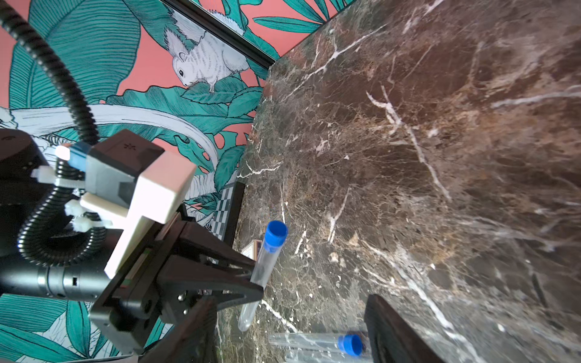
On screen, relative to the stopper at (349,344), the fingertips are higher.
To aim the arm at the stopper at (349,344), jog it 6 cm to the right and 12 cm down.
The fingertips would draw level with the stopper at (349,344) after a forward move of 5 cm.
